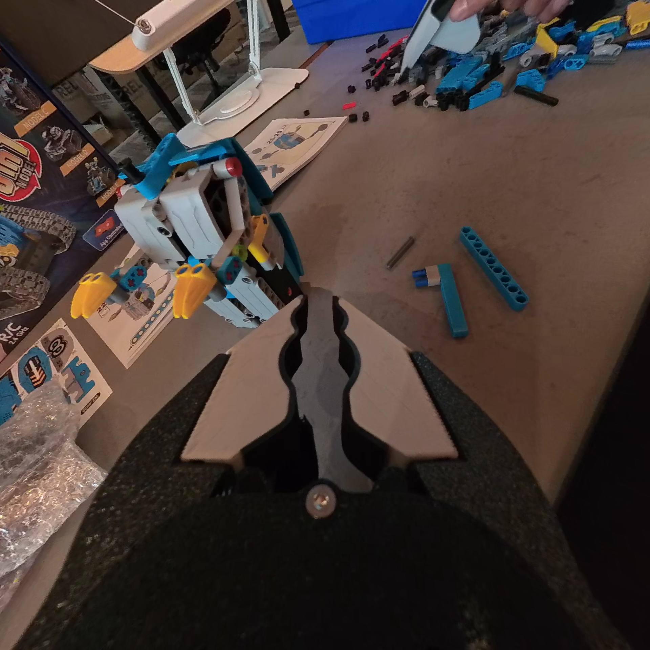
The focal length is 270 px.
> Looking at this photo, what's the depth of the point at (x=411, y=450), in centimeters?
6.4
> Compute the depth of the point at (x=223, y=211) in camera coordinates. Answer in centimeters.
13.5
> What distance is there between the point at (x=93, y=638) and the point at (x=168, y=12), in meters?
0.479
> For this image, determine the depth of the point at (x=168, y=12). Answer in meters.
0.294
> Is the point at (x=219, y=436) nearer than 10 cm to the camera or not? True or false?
true
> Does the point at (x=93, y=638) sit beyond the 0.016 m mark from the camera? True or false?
true
